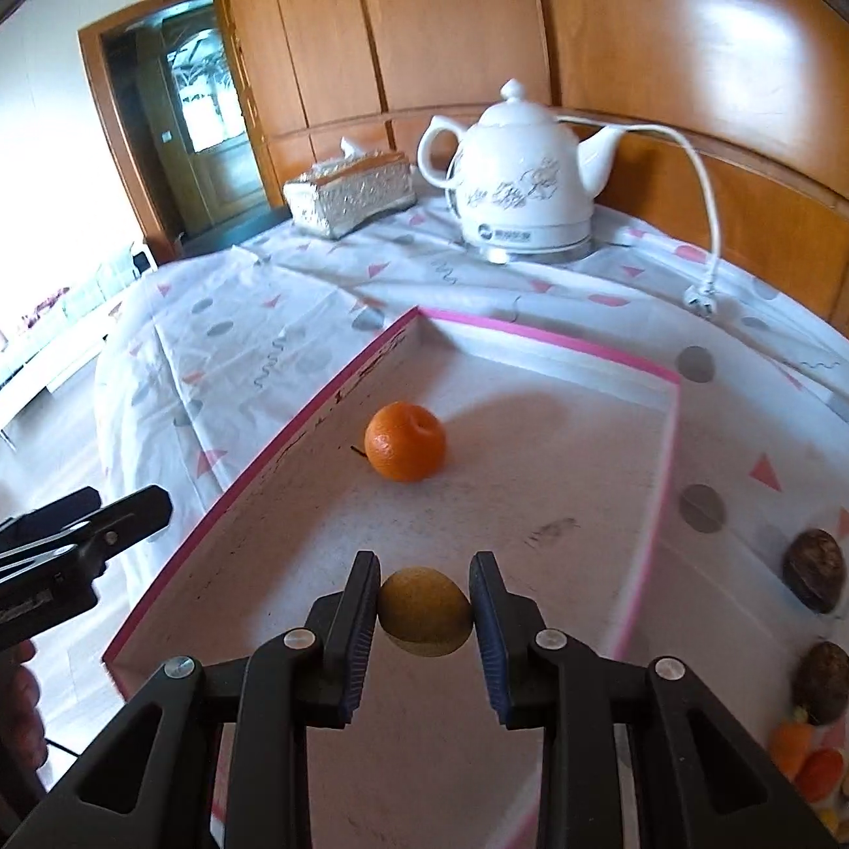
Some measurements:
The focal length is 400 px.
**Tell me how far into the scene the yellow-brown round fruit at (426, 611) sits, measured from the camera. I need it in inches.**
4.0 inches

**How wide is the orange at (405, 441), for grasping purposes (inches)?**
1.6 inches

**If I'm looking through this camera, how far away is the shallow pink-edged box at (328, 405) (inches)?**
9.0 inches

